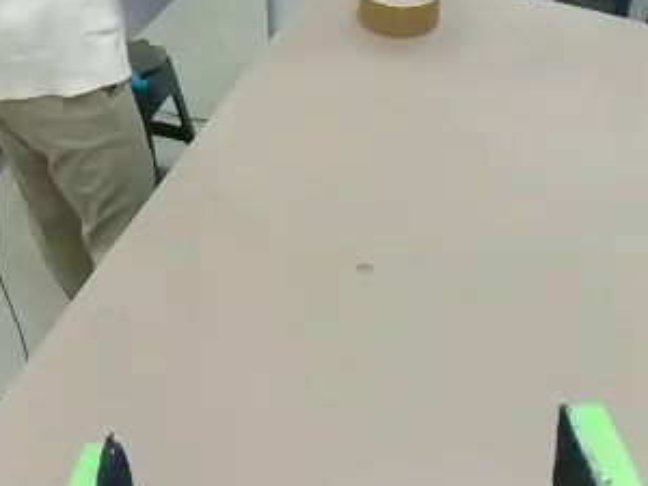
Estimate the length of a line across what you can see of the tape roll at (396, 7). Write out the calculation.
Real size ≈ 10.7 cm
Edges: (359, 6), (439, 6)
Size in pixels = 439 − 359 = 80 px
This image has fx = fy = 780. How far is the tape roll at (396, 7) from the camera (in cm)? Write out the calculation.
Depth = focal length × real size / size in pixels = 780 × 10.7 / 80 = 104.3 cm
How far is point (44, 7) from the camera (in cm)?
105.8
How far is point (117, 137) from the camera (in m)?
1.25
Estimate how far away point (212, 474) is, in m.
0.59
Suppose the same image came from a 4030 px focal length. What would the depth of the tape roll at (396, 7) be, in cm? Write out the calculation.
Depth = focal length × real size / size in pixels = 4030 × 10.7 / 80 = 539.0 cm
